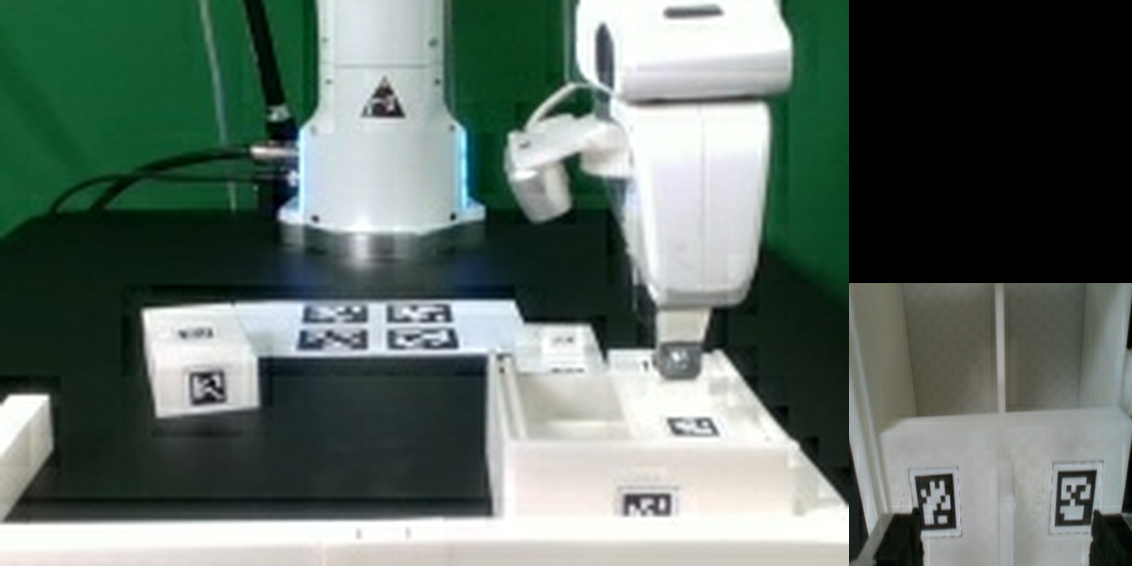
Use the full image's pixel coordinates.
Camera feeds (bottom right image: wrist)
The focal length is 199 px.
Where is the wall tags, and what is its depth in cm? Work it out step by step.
Position in the image: (934, 498)
Endpoints: (914, 503), (959, 501)
Size in the image = √((959 − 914)² + (503 − 501)²) = 45 px
Physical size ≈ 2.3 cm
Depth = focal length × physical size ÷ size in the image = 199 × 2.3 ÷ 45 = 10.2 cm
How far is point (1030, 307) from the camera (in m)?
0.134
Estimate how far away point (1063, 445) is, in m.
0.097
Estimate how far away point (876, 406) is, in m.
0.097
